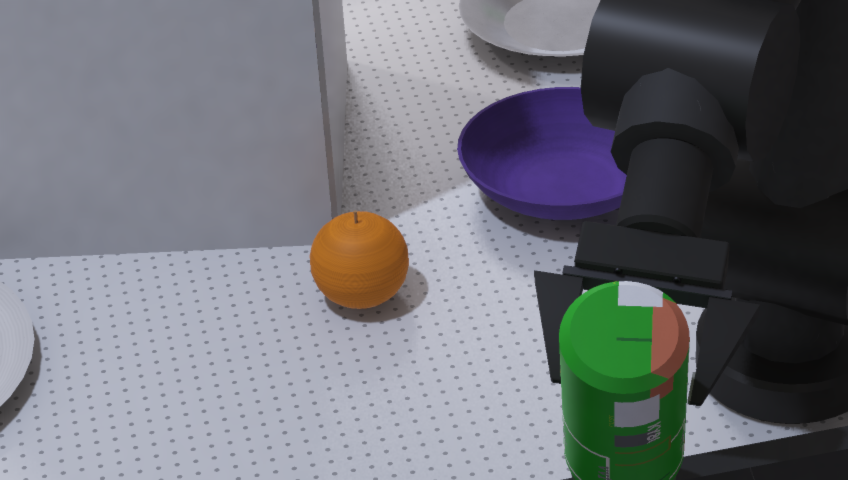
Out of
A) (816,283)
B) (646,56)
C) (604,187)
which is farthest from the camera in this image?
(604,187)

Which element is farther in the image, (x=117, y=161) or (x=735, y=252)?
(x=117, y=161)

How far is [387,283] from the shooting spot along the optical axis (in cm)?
167.5

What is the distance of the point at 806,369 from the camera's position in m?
1.57

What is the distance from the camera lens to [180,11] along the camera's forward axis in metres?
1.65

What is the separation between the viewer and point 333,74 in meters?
1.78

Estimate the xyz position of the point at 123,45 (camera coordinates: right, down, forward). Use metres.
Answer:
(-0.216, -0.140, 1.669)

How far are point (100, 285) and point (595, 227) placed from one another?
533 millimetres

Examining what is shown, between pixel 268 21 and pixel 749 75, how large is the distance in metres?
0.43

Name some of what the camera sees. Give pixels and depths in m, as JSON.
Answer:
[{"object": "bowl", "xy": [542, 156], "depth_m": 1.848}]

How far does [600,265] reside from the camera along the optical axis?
1327mm

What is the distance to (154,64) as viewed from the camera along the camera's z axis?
66.07 inches

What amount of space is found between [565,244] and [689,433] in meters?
0.23

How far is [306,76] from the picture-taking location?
5.528ft

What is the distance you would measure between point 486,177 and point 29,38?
1.231 feet

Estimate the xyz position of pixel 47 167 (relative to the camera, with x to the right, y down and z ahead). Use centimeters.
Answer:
(-28.1, -5.4, 173.0)

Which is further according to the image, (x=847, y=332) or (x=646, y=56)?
(x=847, y=332)

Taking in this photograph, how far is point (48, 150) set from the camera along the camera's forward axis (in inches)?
67.78
